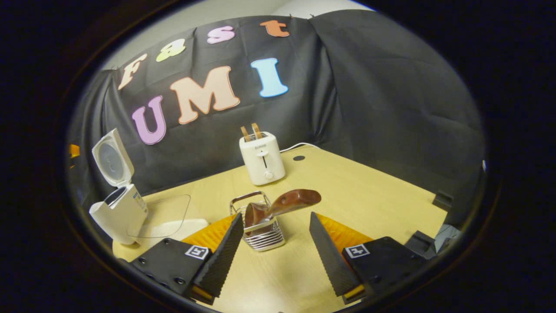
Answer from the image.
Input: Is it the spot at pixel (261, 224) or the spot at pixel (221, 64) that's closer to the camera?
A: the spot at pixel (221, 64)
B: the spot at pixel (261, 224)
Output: B
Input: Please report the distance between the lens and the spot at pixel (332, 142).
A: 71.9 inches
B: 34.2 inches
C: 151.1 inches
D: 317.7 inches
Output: B
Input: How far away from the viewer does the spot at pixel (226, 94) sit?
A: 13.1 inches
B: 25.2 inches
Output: B
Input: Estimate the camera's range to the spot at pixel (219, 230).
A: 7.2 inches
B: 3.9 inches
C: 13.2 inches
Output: B
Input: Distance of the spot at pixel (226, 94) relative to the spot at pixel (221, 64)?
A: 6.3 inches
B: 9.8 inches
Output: B
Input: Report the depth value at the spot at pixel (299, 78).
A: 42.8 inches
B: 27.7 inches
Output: B
